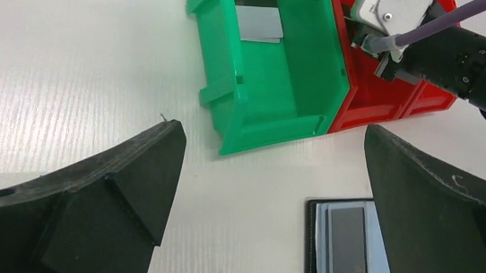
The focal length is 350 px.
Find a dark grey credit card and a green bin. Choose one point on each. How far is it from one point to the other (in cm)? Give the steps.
Dark grey credit card: at (347, 235), depth ≈ 37.8 cm
Green bin: at (269, 94), depth ≈ 36.8 cm
Offset in the image plane ≈ 17.5 cm
Depth offset = 37.8 - 36.8 = 1.0 cm
Straight-line distance = √(offset in the image plane² + depth offset²) = √(17.5² + 1.0²) = 17.5 cm
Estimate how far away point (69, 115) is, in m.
0.270
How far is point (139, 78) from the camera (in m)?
0.305
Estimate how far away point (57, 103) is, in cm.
26.7
